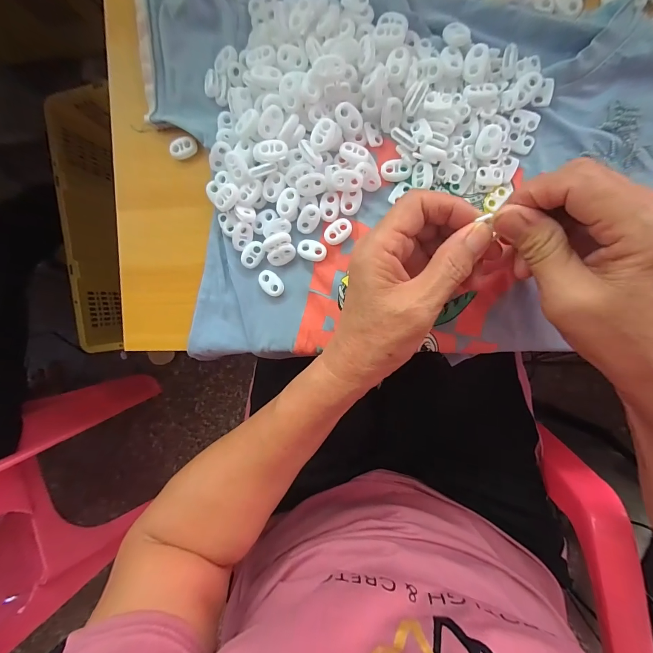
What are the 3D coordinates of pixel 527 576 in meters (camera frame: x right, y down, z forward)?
(0.179, 0.221, 0.301)

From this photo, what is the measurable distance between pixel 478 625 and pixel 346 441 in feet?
0.716

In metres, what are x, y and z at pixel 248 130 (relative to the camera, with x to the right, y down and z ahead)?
(-0.058, -0.146, 0.243)

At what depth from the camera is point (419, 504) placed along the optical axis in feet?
1.106

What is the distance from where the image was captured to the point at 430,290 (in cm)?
18.6

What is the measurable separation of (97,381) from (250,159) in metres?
0.798

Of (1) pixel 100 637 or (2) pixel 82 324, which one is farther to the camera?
(2) pixel 82 324

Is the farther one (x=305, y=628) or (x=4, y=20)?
(x=4, y=20)

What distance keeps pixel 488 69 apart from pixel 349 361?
22.2 centimetres

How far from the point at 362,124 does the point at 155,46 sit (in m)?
0.178

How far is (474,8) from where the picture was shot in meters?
0.217

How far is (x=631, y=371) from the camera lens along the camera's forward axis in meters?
0.169

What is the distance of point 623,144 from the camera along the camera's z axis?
8.66 inches

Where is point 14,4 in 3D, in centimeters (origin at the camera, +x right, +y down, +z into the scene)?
(-66.8, -69.3, 69.7)

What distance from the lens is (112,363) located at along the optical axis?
82.4 cm

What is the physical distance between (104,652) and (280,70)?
1.248 ft

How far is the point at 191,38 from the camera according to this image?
0.832 ft

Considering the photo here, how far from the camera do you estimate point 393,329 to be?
0.623 ft

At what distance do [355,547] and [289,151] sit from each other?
0.327 metres

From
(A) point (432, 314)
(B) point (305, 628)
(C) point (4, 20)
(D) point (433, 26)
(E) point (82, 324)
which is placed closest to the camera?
(A) point (432, 314)

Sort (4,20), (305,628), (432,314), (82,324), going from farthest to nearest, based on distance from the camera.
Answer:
(4,20), (82,324), (305,628), (432,314)

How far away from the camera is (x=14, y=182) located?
0.788m
